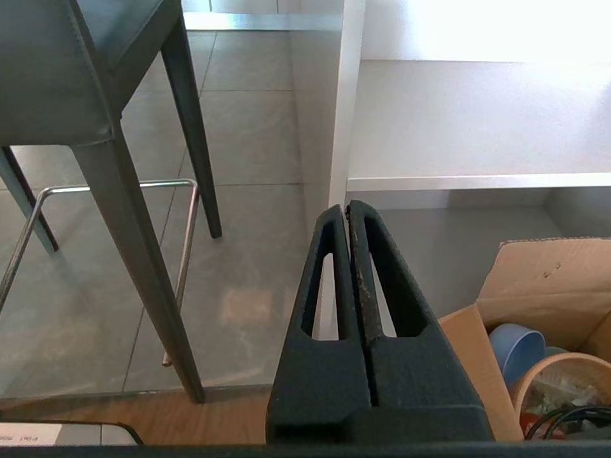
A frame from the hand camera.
How do the spot at (403, 173) and the cardboard box @ (569, 279) compare, which is closer to the camera?
the spot at (403, 173)
Estimate the camera's range to the spot at (207, 256).
97.0 centimetres
How far does the spot at (161, 411) sit from the cardboard box @ (569, 279)?
69.2 centimetres
